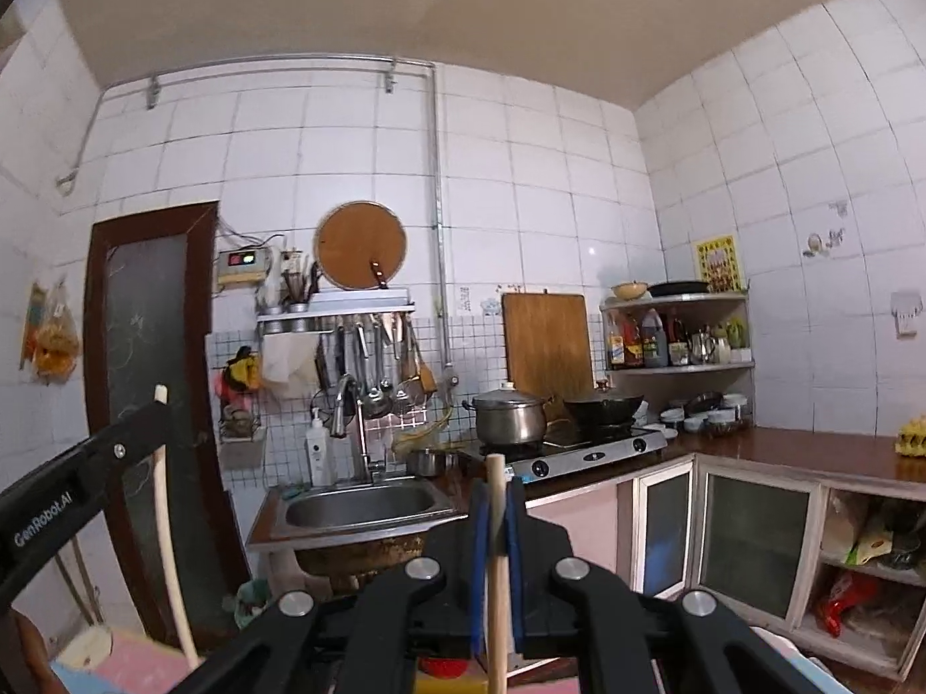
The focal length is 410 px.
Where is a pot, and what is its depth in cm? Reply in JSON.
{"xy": [509, 417], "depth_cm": 133.3}
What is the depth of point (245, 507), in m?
1.327
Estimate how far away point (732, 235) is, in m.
1.727
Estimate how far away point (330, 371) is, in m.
1.418
